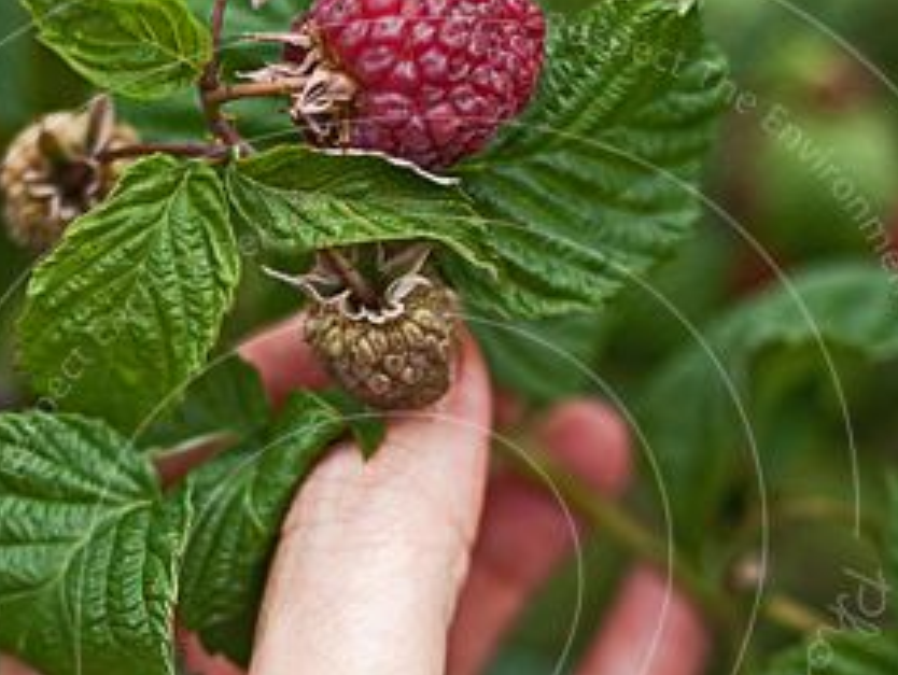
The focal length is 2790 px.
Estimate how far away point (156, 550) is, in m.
0.25
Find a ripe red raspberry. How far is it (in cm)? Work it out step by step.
Pixel: (418, 59)
Endpoints: (305, 75), (544, 33)
Apparent span = √((544 − 305)² + (75 − 33)²) = 243 px
Actual span ≈ 2.1 cm
Depth = focal length × actual span ÷ apparent span = 2790 × 2.1 ÷ 243 = 24.1 cm
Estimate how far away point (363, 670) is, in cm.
24.8
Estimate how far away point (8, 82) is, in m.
0.32
